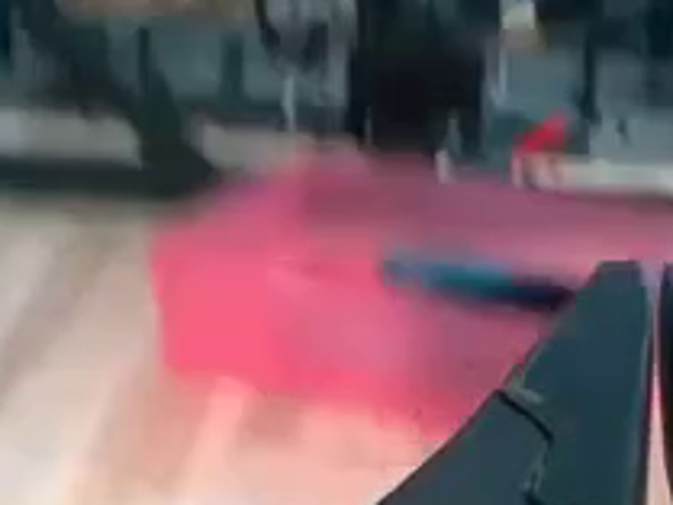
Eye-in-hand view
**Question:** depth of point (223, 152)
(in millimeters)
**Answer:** roughly 784 millimeters

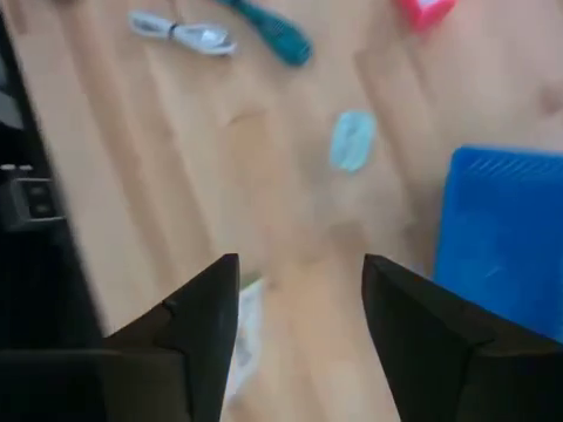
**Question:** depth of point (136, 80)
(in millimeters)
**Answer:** roughly 374 millimeters

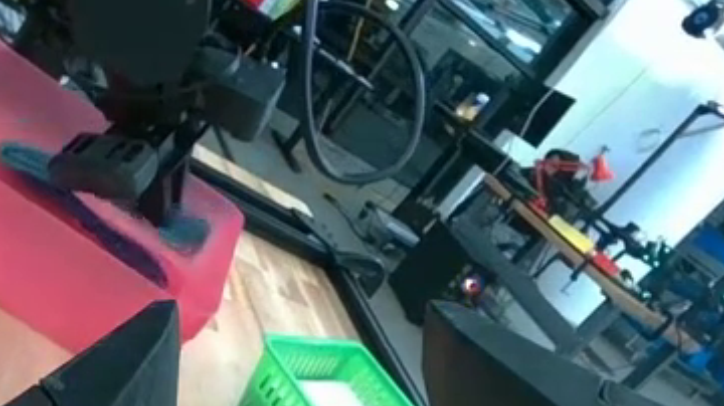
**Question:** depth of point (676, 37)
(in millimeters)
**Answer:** roughly 4855 millimeters

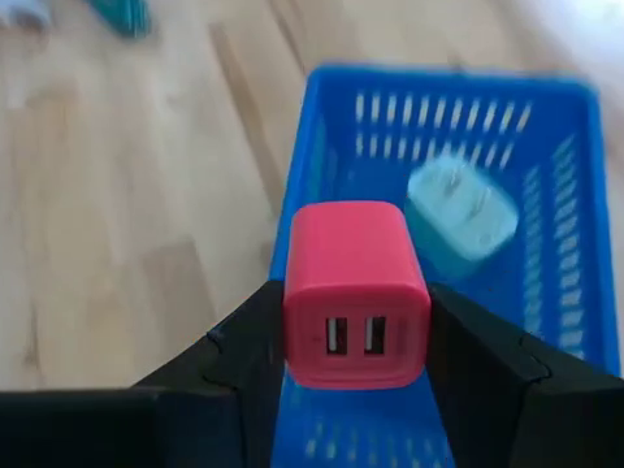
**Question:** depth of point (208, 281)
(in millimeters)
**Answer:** roughly 216 millimeters

